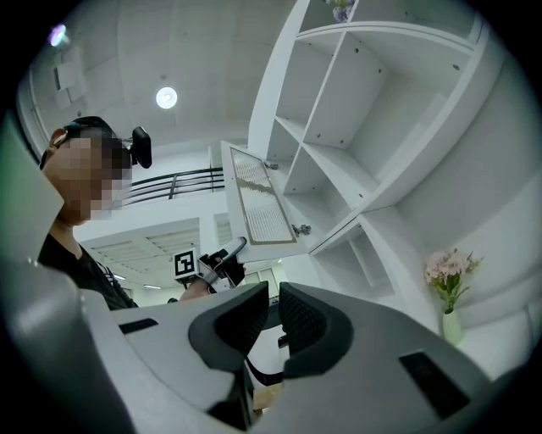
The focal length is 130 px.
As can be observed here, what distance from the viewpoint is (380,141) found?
1.147 ft

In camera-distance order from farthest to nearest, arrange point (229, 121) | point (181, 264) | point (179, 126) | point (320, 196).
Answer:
point (229, 121) > point (179, 126) > point (320, 196) > point (181, 264)

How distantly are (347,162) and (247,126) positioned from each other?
185.61 inches

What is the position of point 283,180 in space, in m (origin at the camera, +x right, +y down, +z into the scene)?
(0.064, -0.222, 0.737)

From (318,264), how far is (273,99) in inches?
62.32

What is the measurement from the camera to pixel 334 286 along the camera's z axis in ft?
1.45

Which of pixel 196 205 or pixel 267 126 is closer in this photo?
pixel 267 126

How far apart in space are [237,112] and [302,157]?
15.304 feet

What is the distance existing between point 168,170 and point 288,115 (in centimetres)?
368.5

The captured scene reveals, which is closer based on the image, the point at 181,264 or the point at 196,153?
the point at 181,264

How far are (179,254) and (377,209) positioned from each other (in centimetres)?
54.3

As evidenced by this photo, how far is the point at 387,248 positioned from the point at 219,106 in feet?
16.48

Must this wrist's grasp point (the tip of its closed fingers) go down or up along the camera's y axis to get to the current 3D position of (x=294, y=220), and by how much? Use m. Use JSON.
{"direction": "up", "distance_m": 0.038}

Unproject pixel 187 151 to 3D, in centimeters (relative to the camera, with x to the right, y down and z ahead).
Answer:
(-263.5, -205.6, 327.8)

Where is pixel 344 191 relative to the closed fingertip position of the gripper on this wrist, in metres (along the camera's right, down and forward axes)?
(0.197, -0.121, 0.202)

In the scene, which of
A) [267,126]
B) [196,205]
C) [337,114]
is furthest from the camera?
[196,205]

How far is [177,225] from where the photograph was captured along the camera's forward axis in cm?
177.0

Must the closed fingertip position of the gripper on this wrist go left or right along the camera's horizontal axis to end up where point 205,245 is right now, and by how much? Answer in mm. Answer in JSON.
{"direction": "left", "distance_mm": 909}

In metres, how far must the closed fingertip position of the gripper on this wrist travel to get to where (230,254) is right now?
0.24

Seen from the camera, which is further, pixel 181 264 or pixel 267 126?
pixel 267 126

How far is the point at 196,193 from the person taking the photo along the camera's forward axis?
2331mm

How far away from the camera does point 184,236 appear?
260.3 cm

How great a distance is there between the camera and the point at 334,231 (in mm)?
355

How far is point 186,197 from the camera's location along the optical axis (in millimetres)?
1917

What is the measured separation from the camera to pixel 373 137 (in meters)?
0.37

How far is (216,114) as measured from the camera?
329.5cm

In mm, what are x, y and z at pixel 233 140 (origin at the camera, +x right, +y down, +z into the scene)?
(-1217, -2400, 3525)
